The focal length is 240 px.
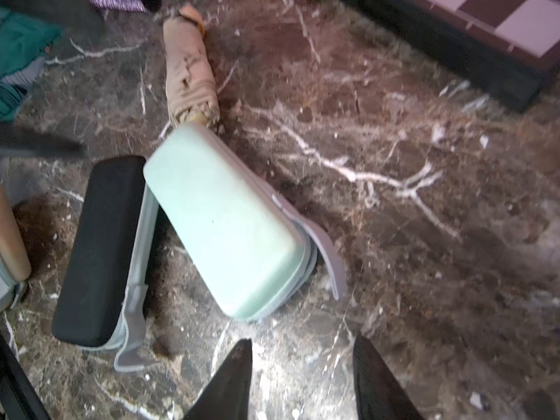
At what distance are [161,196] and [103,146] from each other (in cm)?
21.7

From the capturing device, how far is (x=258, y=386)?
0.182 metres

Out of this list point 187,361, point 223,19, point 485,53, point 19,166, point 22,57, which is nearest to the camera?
point 485,53

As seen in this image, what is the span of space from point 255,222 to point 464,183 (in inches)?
6.00

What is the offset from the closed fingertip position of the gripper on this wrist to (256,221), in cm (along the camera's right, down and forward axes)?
(-2.4, -4.5, 7.2)

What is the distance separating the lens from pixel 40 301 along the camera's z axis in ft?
1.041

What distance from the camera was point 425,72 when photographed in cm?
19.3

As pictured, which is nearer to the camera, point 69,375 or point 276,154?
point 276,154

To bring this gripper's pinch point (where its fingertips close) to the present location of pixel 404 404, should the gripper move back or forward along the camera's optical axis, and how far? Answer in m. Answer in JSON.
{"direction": "back", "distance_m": 0.035}

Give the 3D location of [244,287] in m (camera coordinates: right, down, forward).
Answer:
(-0.023, 0.048, 0.158)

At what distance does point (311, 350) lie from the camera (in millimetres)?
174

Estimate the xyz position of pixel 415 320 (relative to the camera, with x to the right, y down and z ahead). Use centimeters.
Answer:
(9.3, 7.0, 15.2)

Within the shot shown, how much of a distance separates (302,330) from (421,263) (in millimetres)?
100

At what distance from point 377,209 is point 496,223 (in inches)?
3.02

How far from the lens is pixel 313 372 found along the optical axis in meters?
0.169

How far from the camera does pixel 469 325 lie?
0.139 m

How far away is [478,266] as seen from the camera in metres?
0.145

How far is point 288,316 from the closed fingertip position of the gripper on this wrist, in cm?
9.7

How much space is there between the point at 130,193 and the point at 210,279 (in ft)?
0.416

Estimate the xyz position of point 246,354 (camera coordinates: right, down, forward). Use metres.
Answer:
(-0.012, 0.048, 0.085)

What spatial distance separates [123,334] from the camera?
0.716 feet

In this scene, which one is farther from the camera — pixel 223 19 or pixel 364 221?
pixel 223 19

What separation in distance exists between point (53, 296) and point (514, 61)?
49.7 centimetres

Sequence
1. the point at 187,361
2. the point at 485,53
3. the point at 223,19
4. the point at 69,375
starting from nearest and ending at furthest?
1. the point at 485,53
2. the point at 187,361
3. the point at 69,375
4. the point at 223,19

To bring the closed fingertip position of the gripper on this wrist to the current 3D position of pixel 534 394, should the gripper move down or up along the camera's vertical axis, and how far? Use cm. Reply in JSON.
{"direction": "down", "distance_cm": 4.4}

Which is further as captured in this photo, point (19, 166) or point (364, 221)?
point (19, 166)

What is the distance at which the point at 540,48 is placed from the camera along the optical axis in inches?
5.40
